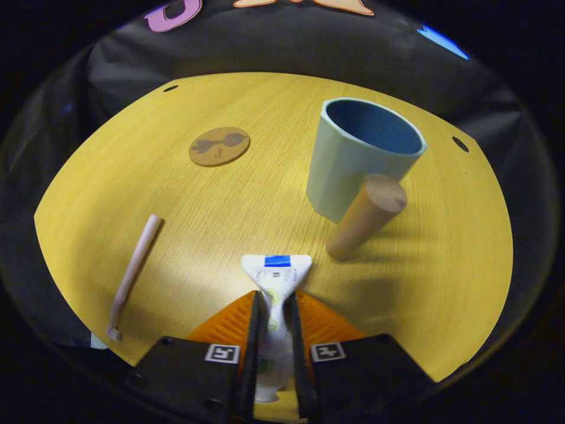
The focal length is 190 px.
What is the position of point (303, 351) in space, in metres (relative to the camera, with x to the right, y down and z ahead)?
(0.011, 0.074, 0.065)

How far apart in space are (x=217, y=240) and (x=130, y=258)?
11.6cm

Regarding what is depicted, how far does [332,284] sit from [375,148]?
0.131m

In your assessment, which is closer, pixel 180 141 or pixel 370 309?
pixel 370 309

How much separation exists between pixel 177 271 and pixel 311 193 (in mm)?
160

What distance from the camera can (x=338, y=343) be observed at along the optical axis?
0.064 m

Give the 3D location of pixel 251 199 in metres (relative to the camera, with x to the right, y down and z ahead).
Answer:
(-0.033, -0.015, 0.198)

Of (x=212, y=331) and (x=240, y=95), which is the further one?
(x=240, y=95)

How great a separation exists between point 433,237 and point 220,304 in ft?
0.828

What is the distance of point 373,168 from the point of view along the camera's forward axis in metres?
0.104

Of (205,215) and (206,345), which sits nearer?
(206,345)

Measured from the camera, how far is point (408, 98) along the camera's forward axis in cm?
36.2

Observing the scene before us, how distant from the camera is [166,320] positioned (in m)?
0.131

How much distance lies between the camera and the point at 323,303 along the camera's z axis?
0.146 meters

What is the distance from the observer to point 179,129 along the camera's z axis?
0.270 meters

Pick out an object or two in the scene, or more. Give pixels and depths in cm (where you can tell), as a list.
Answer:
- round brown coaster (219, 146): 23.7 cm
- wooden handle (365, 217)
- yellow desktop (251, 200): 19.8 cm
- white toothpaste tube (277, 277): 14.1 cm
- light blue cup (359, 154): 10.0 cm
- pale pink toothbrush (133, 272): 14.6 cm

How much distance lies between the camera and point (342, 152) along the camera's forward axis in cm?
10.8

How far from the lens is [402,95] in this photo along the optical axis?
1.193ft
